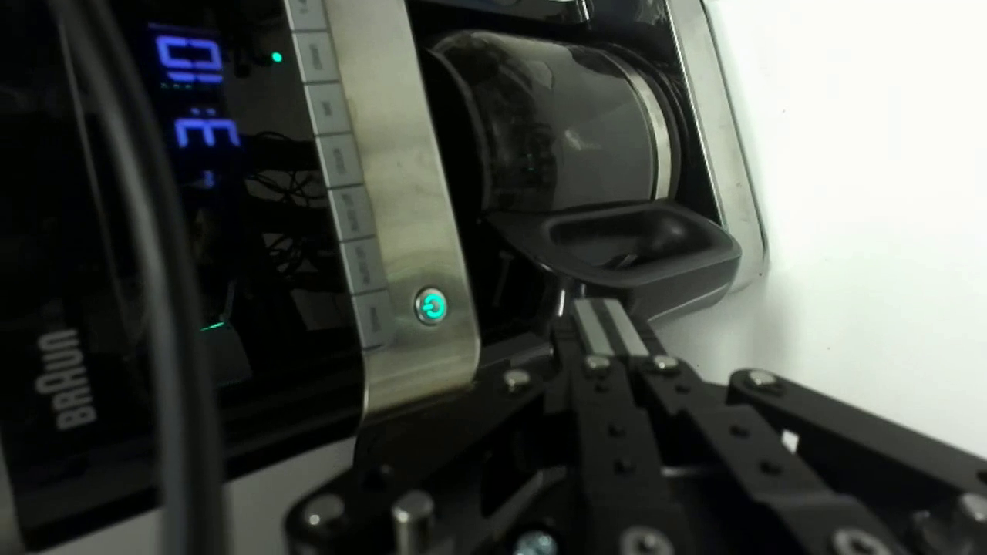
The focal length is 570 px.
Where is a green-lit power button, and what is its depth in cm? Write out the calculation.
Pixel: (431, 305)
Edge pixels: (431, 287), (431, 325)
Span in the image = 325 - 287 = 38 px
Actual span ≈ 1.2 cm
Distance from the camera = focal length * actual span / span in the image = 570 * 1.2 / 38 = 18.0 cm
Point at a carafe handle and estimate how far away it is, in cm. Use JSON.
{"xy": [624, 239], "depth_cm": 28.1}
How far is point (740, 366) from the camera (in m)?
0.36
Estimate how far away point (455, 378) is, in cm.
18.7
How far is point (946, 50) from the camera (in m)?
0.27
